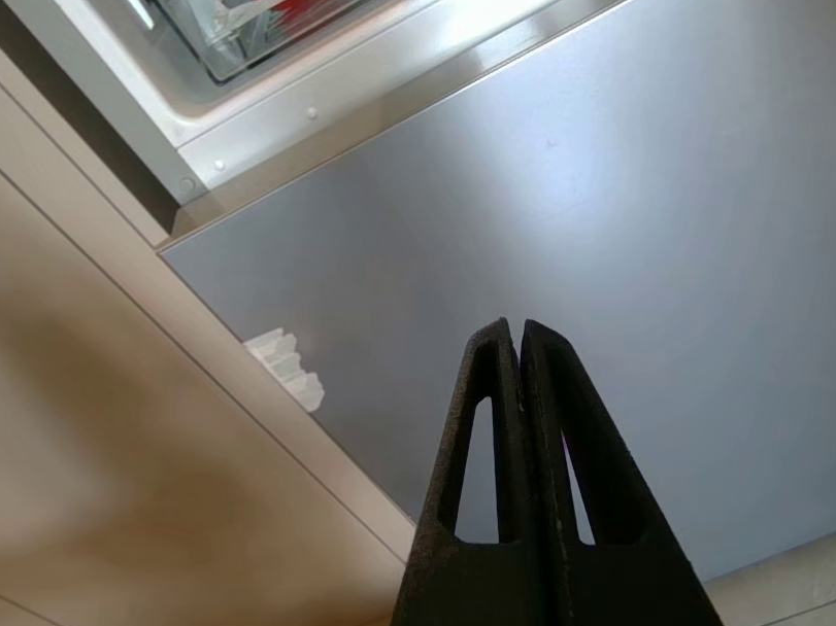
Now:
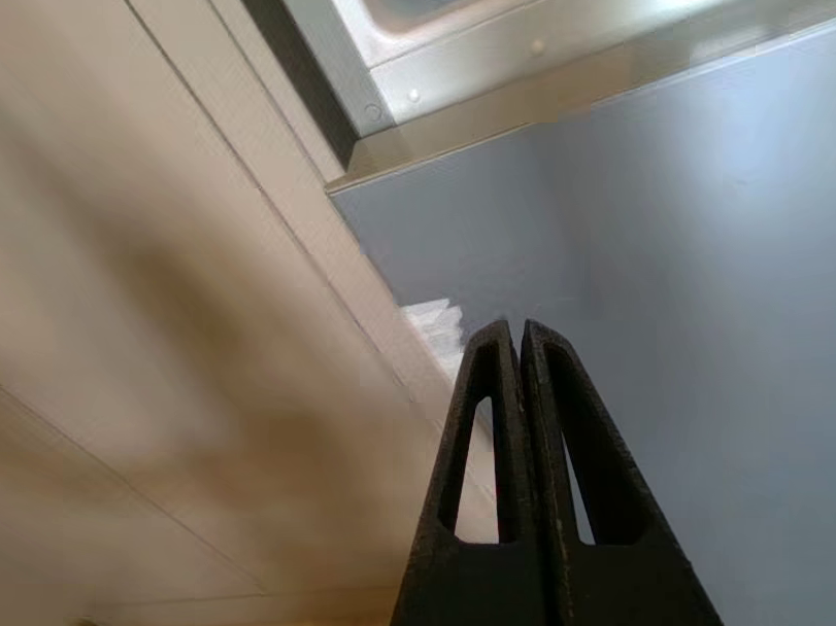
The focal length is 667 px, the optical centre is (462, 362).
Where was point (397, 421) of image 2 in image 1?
[273, 466]
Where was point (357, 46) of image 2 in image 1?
[163, 133]
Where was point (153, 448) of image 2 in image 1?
[35, 549]
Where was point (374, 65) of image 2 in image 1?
[181, 145]
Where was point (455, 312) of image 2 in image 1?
[290, 339]
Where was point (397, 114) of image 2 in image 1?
[208, 183]
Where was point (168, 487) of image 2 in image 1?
[58, 589]
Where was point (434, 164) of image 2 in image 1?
[242, 213]
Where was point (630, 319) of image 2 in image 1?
[437, 318]
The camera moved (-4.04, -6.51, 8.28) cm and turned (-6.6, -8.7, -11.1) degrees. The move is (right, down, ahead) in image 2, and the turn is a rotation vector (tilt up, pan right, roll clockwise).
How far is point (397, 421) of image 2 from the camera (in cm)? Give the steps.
In image 1: (273, 466)
Lens distortion: small
Without the rotation = (273, 466) rotated by (6.6, 8.7, 11.1) degrees = (371, 360)
Shift in y = 360 - 421 = -61 px
Pixels from centre = 360 - 362 = -2 px
Depth = (focal length * move down - pixels from centre * move ahead) / shift = (667 * (-6.51) - (-2) * 8.28) / (-61) = (-4342.17 - (-16.56)) / (-61) = -4325.61 / (-61) = 70.9 cm
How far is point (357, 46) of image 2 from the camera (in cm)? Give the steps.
In image 1: (163, 133)
Lens distortion: small
Without the rotation = (163, 133) rotated by (6.6, 8.7, 11.1) degrees = (321, 13)
Shift in x = 321 - 357 = -36 px
Pixels from centre = 321 - 462 = -141 px
Depth = (focal length * move right - pixels from centre * move ahead) / shift = (667 * (-4.04) - (-141) * 8.28) / (-36) = (-2694.68 - (-1167.48)) / (-36) = -1527.2 / (-36) = 42.4 cm
